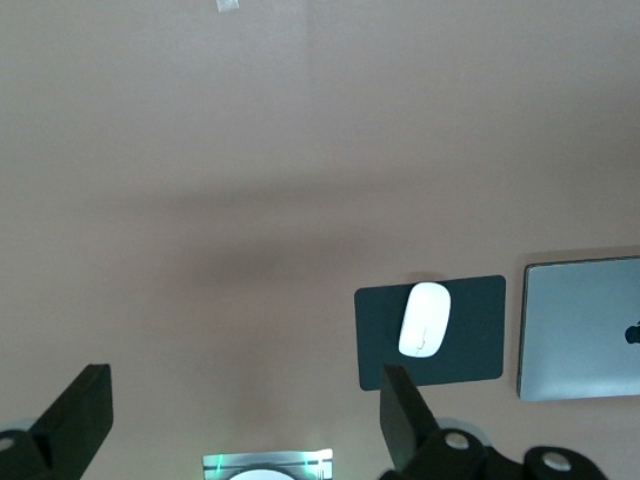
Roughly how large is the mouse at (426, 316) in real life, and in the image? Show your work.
True span ≈ 11.0 cm
Endpoints: (417, 357), (434, 282)
Span in pixels = √((434 - 417)² + (357 - 282)²) = 77 px
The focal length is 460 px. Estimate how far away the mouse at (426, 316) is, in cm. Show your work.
Distance = focal length × true span / span in pixels = 460 × 11.0 / 77 = 65.7 cm
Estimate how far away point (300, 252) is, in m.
0.605
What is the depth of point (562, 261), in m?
0.612
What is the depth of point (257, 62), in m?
0.544
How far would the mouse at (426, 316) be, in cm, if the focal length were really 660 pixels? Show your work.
Distance = focal length × true span / span in pixels = 660 × 11.0 / 77 = 94.3 cm
